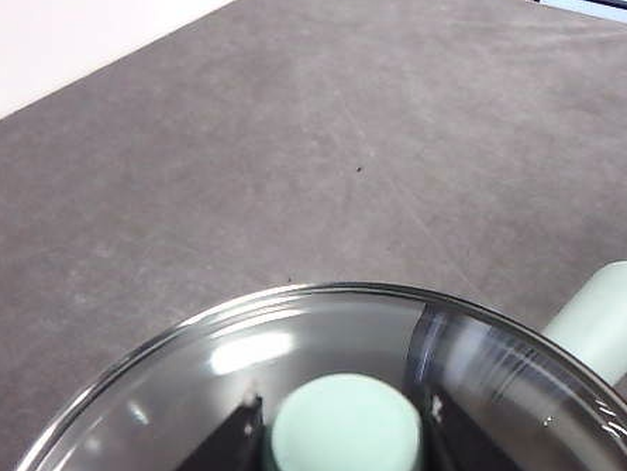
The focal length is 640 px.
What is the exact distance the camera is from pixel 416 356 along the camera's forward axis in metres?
0.184

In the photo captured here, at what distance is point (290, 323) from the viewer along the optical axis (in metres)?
0.187

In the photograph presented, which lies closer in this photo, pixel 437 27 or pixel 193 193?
pixel 193 193

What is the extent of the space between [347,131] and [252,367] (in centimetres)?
37.1

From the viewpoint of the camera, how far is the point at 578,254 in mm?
410

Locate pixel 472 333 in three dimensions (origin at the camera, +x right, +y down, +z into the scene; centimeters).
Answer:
(4.6, 2.8, 18.1)

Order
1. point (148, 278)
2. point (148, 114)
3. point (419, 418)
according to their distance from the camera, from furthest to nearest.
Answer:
point (148, 114)
point (148, 278)
point (419, 418)

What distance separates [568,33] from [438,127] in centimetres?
22.9

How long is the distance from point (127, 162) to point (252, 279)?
0.166m

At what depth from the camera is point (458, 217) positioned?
0.443 metres

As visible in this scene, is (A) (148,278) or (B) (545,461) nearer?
(B) (545,461)

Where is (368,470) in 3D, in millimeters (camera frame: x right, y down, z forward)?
(9, 39, 105)

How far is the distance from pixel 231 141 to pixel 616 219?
0.968 feet

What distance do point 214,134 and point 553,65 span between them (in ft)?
1.064

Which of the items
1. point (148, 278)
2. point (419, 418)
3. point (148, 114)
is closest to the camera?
point (419, 418)

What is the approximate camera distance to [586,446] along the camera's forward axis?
0.515 ft

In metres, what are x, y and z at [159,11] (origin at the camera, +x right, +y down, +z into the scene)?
(-0.151, -0.221, 0.653)

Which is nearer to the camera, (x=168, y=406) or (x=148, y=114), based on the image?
(x=168, y=406)

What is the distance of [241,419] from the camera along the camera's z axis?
0.106 meters

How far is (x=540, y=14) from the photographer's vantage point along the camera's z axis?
68.8cm

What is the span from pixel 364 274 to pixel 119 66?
0.355m

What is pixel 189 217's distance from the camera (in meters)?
0.450

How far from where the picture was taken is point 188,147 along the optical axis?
0.516 m
